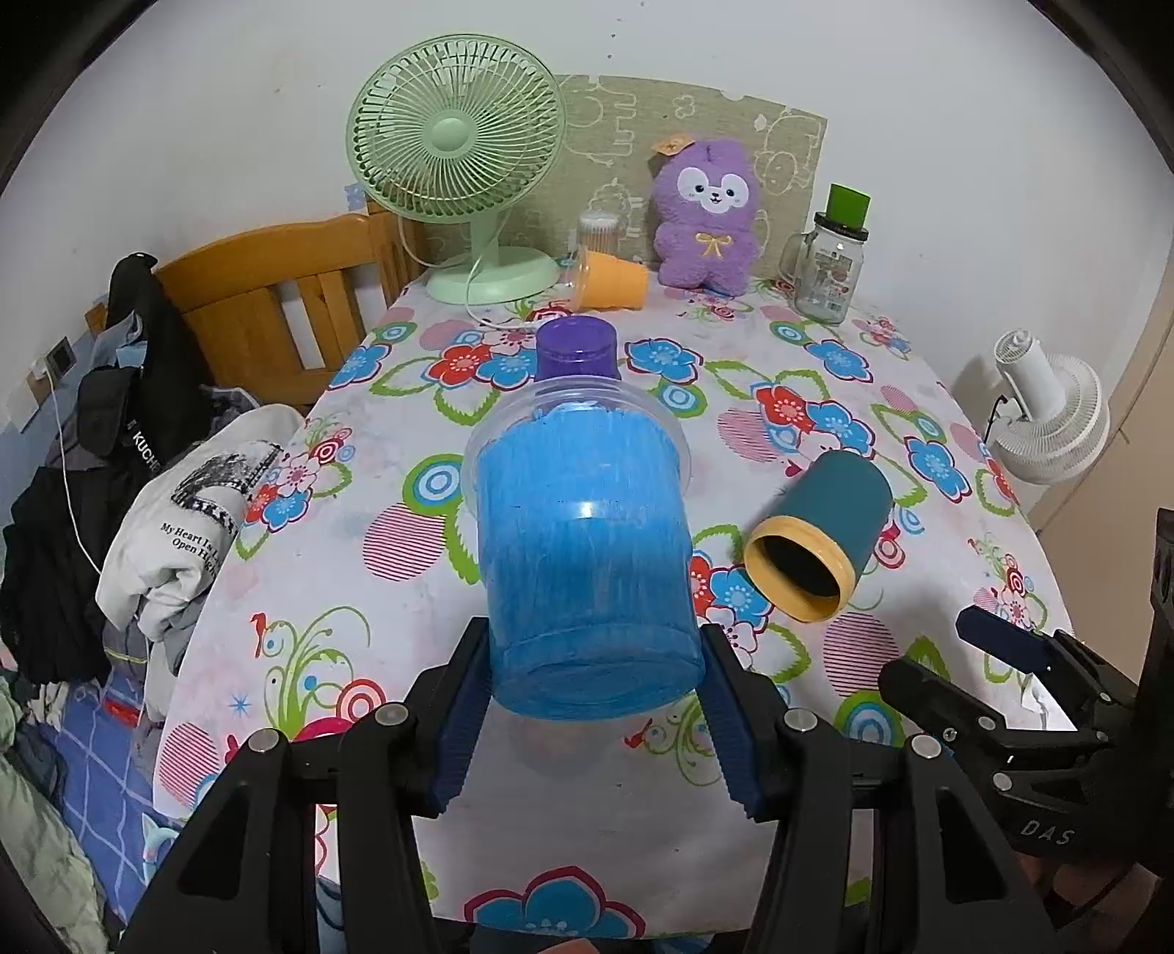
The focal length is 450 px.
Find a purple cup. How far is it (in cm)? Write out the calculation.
Pixel: (577, 343)
Opposite edges: (536, 348), (616, 346)
Size in pixels = sqrt((616 - 536)^2 + (348 - 346)^2) = 80 px
Actual size ≈ 5.1 cm
Depth = focal length * actual size / size in pixels = 450 * 5.1 / 80 = 28.7 cm
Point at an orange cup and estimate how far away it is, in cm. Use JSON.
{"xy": [605, 279], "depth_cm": 43.0}
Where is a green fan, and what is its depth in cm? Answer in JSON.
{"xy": [458, 140], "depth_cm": 29.8}
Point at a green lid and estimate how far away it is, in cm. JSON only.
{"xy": [845, 203], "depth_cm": 38.1}
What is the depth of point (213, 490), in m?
0.390
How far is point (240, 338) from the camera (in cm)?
62.8
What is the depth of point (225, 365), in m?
0.669
